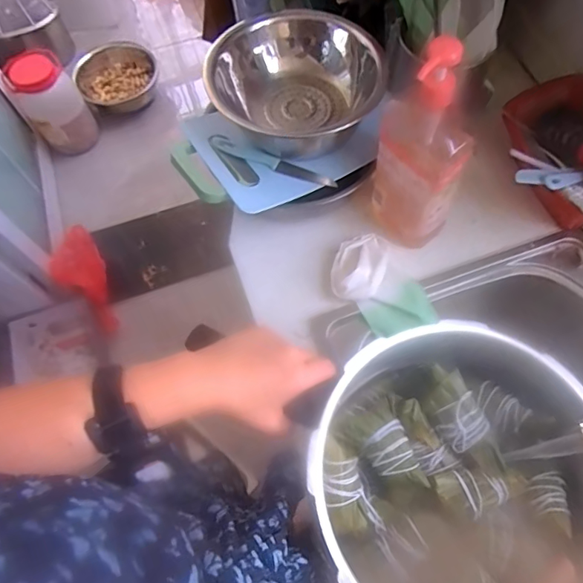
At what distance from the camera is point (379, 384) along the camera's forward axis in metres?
0.513

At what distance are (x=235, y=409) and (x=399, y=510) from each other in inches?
7.81

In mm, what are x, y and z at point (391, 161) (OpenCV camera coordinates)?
(123, -157, 574)

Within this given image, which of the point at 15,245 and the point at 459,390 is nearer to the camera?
the point at 459,390

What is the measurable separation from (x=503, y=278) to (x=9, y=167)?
5.912 ft

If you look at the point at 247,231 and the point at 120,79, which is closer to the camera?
the point at 247,231

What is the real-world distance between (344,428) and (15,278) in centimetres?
125.1

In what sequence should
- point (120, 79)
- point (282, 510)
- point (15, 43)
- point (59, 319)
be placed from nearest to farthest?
1. point (282, 510)
2. point (59, 319)
3. point (15, 43)
4. point (120, 79)

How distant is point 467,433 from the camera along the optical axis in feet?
1.435

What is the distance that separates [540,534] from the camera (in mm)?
411

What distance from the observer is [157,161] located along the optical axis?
6.297ft

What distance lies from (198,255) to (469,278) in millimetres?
1200

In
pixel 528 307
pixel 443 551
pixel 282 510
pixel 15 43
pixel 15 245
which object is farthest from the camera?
pixel 15 43

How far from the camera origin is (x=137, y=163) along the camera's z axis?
6.326ft

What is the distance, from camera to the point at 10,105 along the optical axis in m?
1.716

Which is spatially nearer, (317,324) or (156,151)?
(317,324)

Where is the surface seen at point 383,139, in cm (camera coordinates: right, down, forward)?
(11.3, -18.3, 57.6)

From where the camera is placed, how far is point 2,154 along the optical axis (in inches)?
69.59

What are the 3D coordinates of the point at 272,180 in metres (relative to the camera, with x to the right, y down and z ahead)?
(-0.023, -0.145, 0.635)

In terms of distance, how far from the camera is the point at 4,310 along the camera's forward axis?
56.64 inches

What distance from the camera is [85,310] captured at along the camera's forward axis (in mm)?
1568

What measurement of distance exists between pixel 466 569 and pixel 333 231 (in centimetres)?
46.2

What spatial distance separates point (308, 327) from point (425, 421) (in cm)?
23.4
